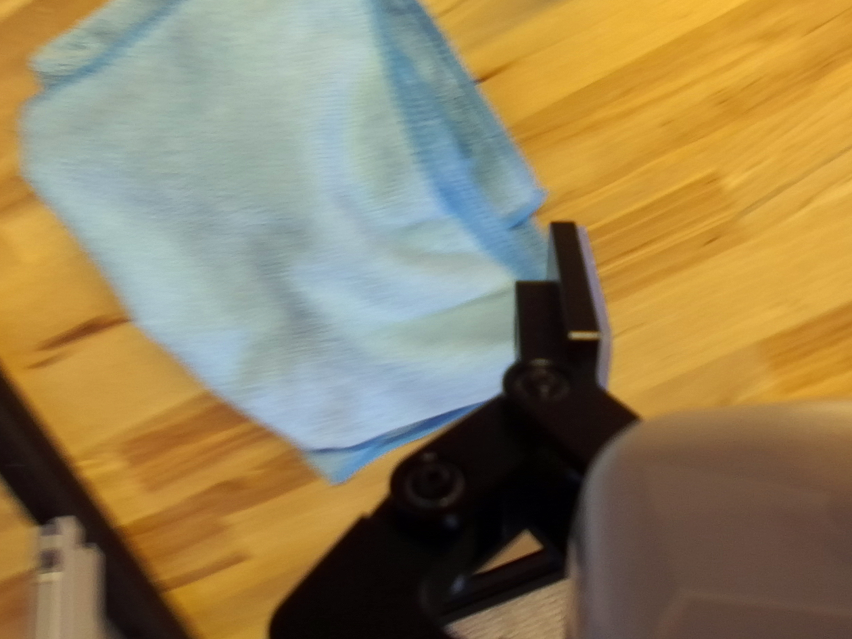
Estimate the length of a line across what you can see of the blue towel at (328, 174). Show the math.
Real span ≈ 15.8 cm
Endpoints: (134, 320), (465, 73)
Span in the image = √((465 - 134)² + (320 - 73)²) = 413 px
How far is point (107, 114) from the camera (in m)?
0.250
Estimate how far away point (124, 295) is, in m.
0.266
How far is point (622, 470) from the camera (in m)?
0.072
